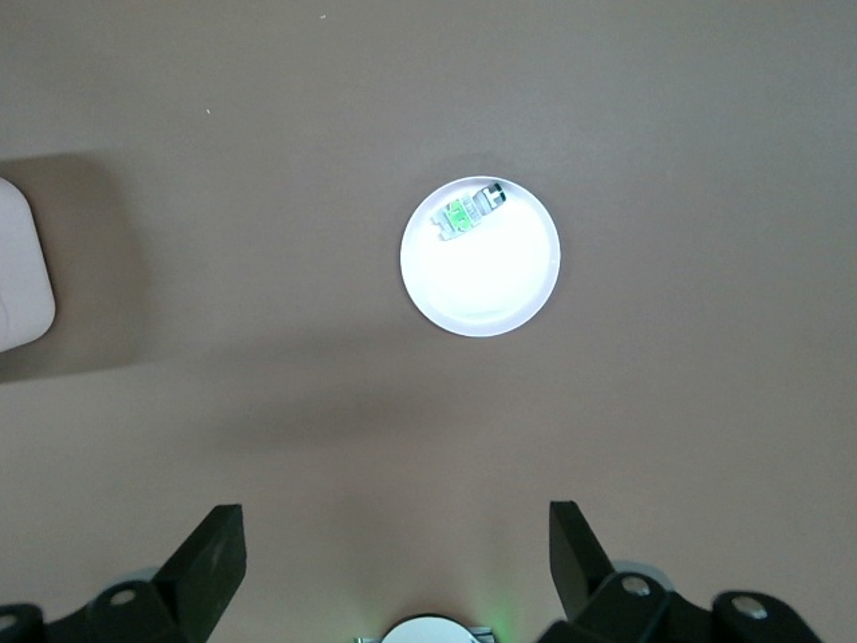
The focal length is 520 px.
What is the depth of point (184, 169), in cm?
59.9
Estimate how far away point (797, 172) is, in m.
0.596
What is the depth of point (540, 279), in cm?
61.1
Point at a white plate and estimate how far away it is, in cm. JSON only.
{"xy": [480, 284], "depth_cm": 61.9}
